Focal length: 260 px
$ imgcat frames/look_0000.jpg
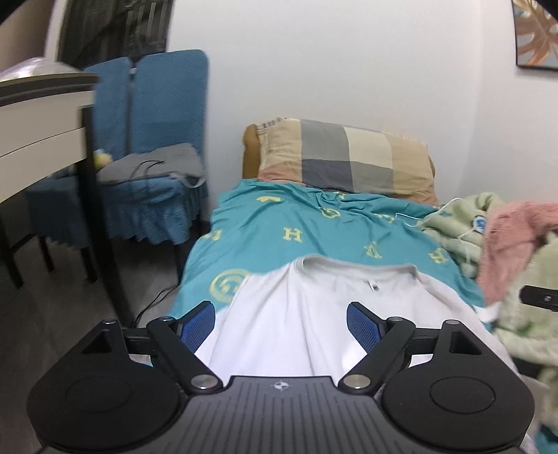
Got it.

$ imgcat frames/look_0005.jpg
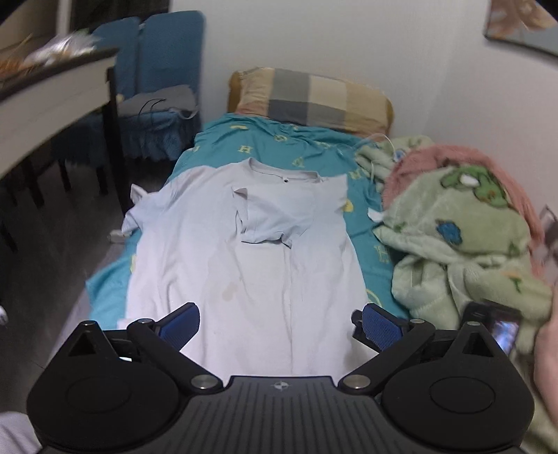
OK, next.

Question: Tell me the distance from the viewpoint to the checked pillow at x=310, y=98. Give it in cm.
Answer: About 104.2 centimeters.

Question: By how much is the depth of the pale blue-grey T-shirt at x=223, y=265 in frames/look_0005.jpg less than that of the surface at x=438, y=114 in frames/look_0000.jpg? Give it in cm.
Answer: 55.0 centimeters.

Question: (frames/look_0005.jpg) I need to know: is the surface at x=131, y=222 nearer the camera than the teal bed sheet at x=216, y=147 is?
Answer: Yep.

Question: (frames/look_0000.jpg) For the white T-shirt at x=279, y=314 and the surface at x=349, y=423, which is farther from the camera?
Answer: The white T-shirt at x=279, y=314.

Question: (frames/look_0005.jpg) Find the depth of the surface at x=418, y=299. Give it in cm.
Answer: About 43.8 centimeters.

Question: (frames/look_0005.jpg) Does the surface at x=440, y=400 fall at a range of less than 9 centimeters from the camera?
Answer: Yep.

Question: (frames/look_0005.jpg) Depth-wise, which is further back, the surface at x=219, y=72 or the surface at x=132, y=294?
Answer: The surface at x=219, y=72.

